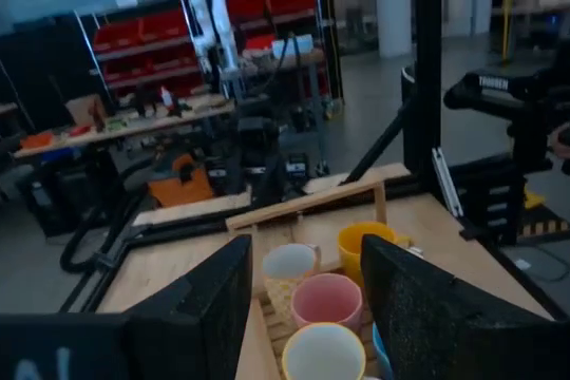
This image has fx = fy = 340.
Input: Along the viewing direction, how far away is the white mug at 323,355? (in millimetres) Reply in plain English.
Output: The camera's distance to the white mug at 323,355 comes out to 385 millimetres.
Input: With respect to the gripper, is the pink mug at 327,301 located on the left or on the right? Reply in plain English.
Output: Relative to my fingers, the pink mug at 327,301 is on my right.
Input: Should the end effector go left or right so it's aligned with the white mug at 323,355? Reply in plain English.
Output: The lateral correction needed for the white mug at 323,355 is to the right.
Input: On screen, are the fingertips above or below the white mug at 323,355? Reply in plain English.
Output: The fingertips appear above the white mug at 323,355 in the image.
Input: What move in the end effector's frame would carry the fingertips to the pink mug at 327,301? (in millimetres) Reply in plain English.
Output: Using the gripper's own axes, the move from the fingertips to the pink mug at 327,301 is 52 millimetres to the right, 248 millimetres down and 300 millimetres forward.
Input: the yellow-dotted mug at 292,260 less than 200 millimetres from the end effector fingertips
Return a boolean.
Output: False
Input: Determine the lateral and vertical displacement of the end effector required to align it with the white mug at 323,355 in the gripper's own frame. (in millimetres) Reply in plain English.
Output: The alignment correction needed for the white mug at 323,355 in the end effector's frame is 36 millimetres to the right and 248 millimetres down.
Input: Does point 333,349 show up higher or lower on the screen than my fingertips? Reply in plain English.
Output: Point 333,349 is lower in the picture.
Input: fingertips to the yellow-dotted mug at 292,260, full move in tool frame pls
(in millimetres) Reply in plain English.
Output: In the end effector's own frame, reaching the yellow-dotted mug at 292,260 takes a move of 5 millimetres to the right, 218 millimetres down and 359 millimetres forward.
